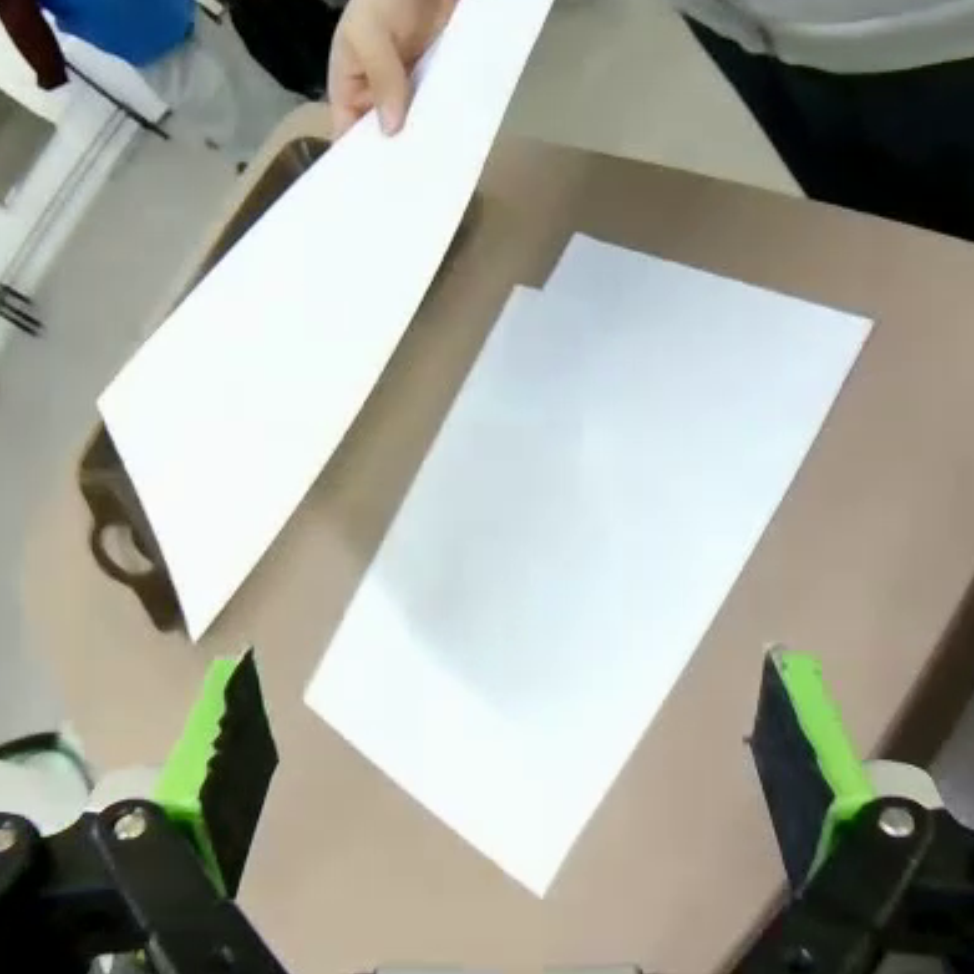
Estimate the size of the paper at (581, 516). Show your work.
True size ≈ 32.7 cm
Endpoints: (423, 806), (712, 276)
Size in the image = √((712 - 423)² + (806 - 276)²) = 604 px
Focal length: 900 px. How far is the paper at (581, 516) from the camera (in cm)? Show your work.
Distance = focal length · true size / size in the image = 900 · 32.7 / 604 = 48.7 cm
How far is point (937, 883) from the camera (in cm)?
8.5
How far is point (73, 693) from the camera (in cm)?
68.8
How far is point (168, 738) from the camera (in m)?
0.591
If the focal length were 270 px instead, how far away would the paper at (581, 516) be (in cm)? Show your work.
Distance = focal length · true size / size in the image = 270 · 32.7 / 604 = 14.6 cm
